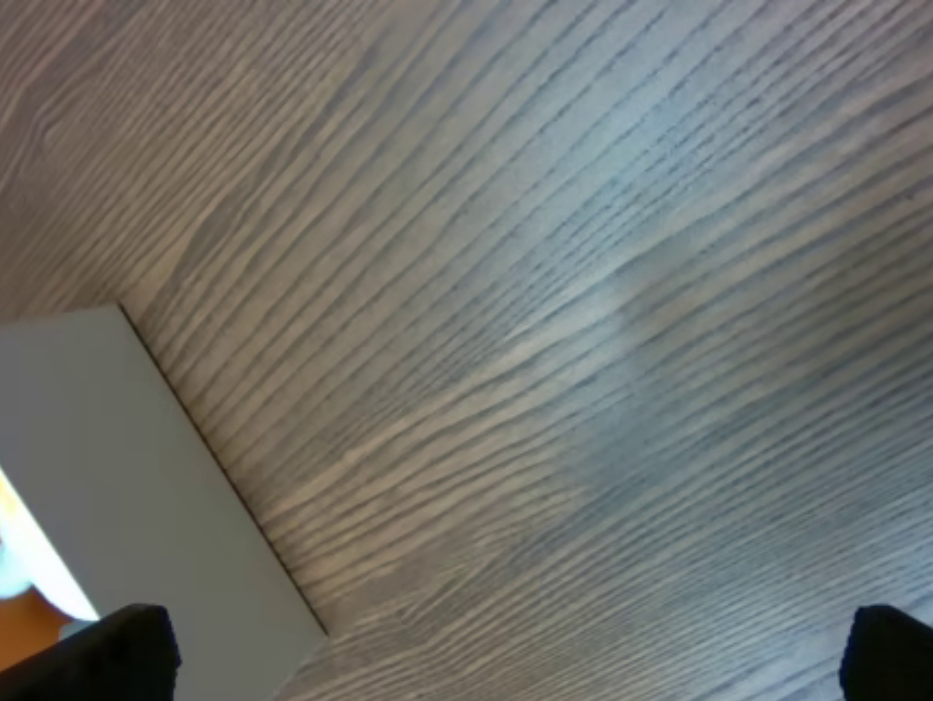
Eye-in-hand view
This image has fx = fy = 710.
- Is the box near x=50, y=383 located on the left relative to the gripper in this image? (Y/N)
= Y.
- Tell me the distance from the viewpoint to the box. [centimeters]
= 27.9
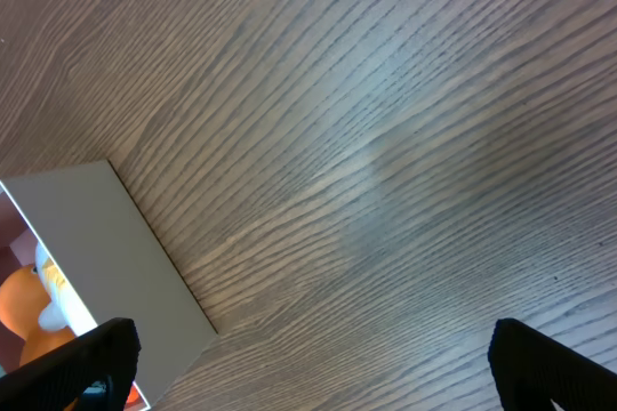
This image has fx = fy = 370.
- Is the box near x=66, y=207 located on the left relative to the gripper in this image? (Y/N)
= Y.
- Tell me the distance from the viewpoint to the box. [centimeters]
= 27.4
